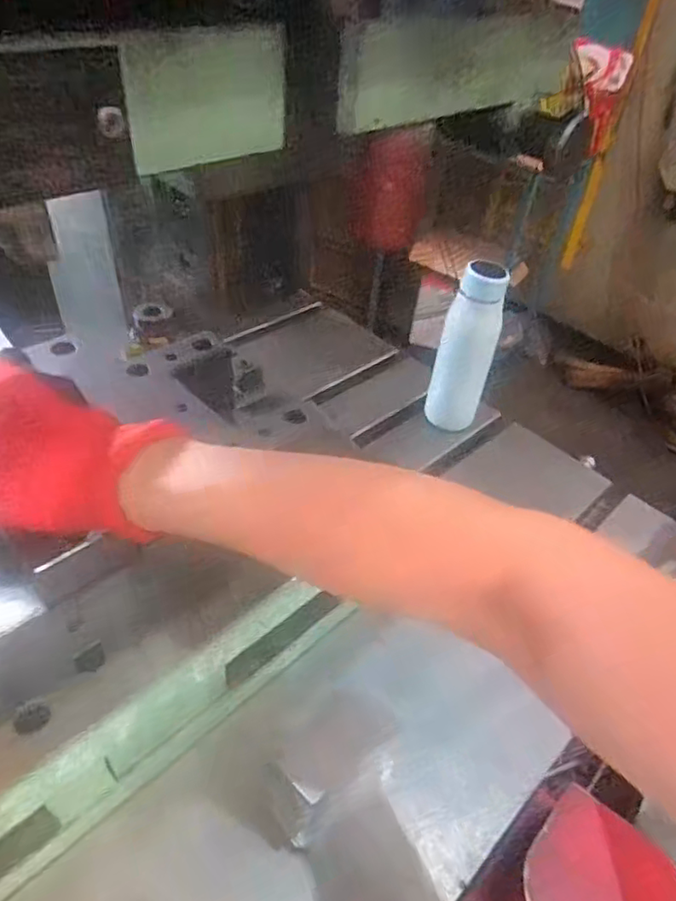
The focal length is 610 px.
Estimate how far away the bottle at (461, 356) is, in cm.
76.6
